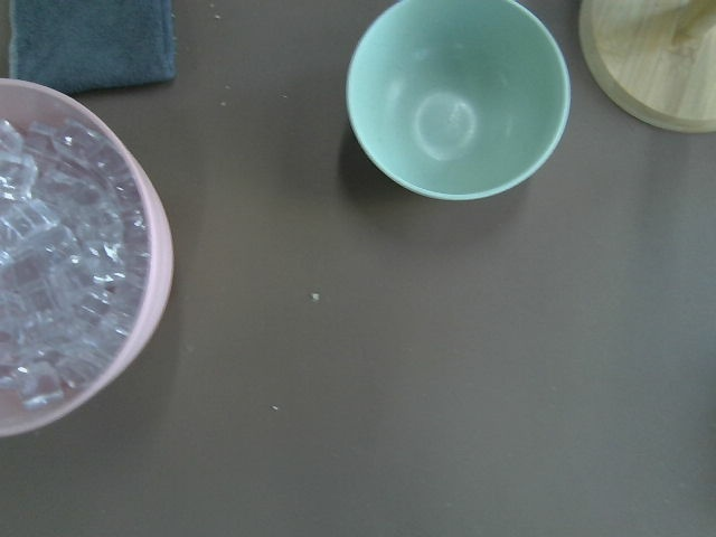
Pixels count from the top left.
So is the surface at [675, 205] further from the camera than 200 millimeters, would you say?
yes
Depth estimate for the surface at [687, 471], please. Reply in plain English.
The depth is 339 millimeters.
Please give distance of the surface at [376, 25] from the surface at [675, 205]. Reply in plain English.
Straight line: 235 millimeters.
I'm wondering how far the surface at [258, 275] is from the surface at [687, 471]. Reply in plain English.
About 317 millimeters.
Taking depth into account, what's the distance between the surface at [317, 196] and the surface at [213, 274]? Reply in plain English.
Best guess: 94 millimeters.
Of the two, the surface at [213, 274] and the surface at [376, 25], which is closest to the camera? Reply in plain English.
the surface at [376, 25]
